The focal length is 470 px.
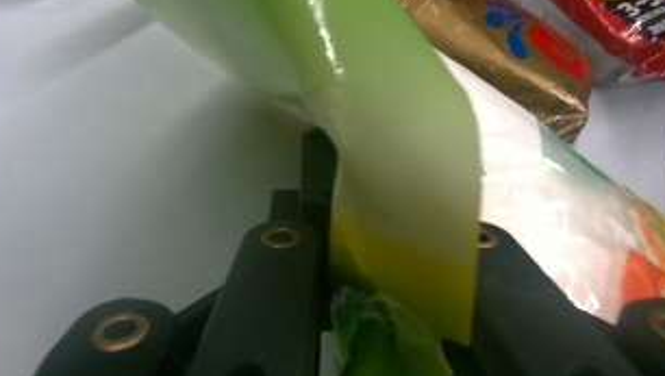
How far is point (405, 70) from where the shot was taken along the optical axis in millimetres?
65

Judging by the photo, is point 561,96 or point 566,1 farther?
point 566,1

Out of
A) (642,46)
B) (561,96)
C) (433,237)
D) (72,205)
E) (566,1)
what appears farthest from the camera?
(566,1)

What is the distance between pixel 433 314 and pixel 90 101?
131mm

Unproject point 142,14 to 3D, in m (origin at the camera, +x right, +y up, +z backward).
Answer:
(-0.073, 0.067, -0.178)

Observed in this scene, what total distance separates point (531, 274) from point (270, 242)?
4.0cm

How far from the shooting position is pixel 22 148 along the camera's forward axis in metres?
0.13

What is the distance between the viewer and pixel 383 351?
7.6 centimetres

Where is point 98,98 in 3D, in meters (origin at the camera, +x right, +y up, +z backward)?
(-0.076, 0.029, -0.151)

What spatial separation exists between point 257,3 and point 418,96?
28mm

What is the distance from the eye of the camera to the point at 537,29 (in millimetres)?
204

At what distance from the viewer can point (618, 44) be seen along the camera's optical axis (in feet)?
0.71

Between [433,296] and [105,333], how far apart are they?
1.75 inches

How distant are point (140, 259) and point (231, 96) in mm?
69

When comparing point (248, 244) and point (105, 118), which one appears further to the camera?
point (105, 118)

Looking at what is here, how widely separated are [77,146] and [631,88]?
27.2 cm

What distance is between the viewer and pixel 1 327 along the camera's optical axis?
0.357 ft

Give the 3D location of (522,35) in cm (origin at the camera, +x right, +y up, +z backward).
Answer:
(7.8, 6.3, -19.5)

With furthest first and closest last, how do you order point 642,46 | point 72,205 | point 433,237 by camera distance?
1. point 642,46
2. point 72,205
3. point 433,237

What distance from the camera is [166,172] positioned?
14.4cm

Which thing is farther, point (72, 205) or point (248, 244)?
point (72, 205)

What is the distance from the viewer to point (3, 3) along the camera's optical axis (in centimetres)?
15.9

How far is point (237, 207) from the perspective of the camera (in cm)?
14.6
